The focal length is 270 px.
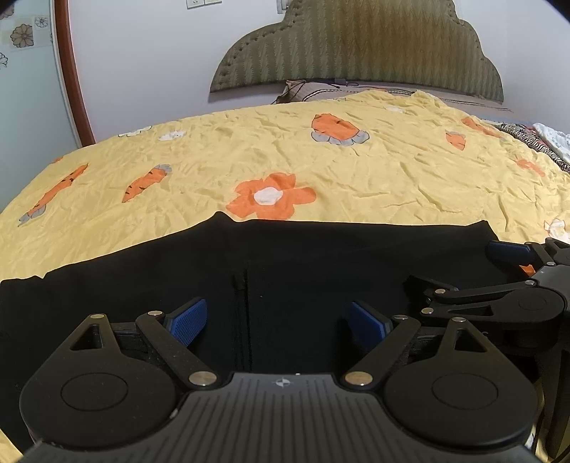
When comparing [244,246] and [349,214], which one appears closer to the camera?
[244,246]

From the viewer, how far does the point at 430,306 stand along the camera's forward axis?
13.7cm

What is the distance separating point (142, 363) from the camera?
0.203 feet

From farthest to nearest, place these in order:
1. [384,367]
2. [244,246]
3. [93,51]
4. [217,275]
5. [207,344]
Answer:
[93,51], [244,246], [217,275], [207,344], [384,367]

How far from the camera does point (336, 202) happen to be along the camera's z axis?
0.27m

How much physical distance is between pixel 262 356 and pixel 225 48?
1373mm

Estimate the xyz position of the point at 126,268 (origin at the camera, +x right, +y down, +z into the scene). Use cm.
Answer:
(-13.5, 2.5, 20.2)

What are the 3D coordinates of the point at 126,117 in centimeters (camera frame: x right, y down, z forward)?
(-83.9, -65.7, 114.5)

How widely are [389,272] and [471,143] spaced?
443mm

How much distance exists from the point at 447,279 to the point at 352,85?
4.178ft

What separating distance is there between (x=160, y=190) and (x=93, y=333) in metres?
0.28

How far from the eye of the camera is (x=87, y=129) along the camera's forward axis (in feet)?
3.52

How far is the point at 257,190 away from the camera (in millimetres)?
302

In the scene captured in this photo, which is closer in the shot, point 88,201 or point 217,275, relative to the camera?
point 217,275

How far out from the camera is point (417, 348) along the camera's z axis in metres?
0.09

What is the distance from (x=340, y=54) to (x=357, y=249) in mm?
1338

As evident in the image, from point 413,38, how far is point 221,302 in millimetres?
1676

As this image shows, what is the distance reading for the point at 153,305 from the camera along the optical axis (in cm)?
17.2

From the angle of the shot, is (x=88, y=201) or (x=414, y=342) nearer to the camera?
(x=414, y=342)

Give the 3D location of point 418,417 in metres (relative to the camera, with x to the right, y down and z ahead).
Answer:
(0.030, 0.039, 0.043)

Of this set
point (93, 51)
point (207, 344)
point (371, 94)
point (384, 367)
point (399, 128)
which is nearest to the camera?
point (384, 367)

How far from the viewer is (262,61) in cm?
108.7

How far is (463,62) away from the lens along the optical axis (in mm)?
1147
